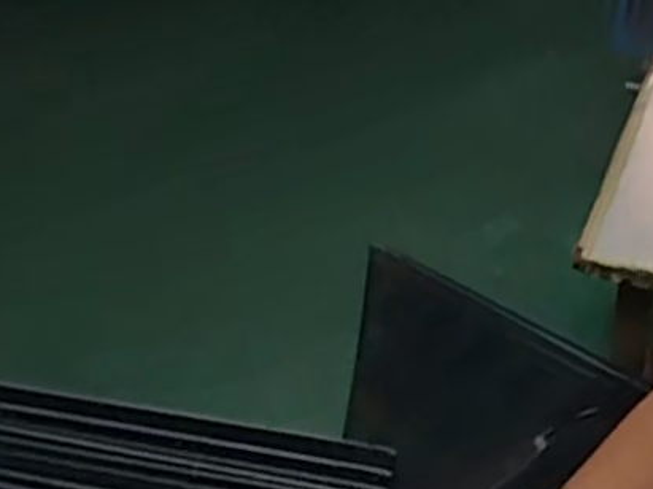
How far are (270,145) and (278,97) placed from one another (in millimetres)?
71

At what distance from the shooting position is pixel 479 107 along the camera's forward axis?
4.514 ft

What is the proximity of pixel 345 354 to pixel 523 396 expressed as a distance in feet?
2.13

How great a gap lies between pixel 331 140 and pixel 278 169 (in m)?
0.09

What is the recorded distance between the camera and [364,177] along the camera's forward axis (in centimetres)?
121.7

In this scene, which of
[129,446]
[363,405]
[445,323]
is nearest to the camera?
[129,446]

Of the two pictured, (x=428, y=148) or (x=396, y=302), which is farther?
(x=428, y=148)

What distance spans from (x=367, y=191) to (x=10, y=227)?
1.501ft

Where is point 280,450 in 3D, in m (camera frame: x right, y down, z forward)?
(-0.034, 0.152, 0.737)

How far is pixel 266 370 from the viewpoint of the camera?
1410mm

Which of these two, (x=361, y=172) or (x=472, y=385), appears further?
(x=361, y=172)

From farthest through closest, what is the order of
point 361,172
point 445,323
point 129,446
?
1. point 361,172
2. point 445,323
3. point 129,446

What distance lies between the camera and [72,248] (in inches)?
42.18

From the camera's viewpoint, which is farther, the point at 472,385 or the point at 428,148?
the point at 428,148

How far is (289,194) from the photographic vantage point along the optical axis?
3.669ft

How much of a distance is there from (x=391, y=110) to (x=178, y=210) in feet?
0.94

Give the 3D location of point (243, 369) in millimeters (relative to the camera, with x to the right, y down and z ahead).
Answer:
(-114, 172, 1379)

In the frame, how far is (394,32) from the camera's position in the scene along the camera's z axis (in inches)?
43.14

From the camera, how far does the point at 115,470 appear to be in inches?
28.98

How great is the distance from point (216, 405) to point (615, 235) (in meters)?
0.83

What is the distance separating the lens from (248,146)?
0.99 meters

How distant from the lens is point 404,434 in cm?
89.7

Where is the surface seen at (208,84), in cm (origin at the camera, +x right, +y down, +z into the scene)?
(-9.8, -13.4, 83.2)
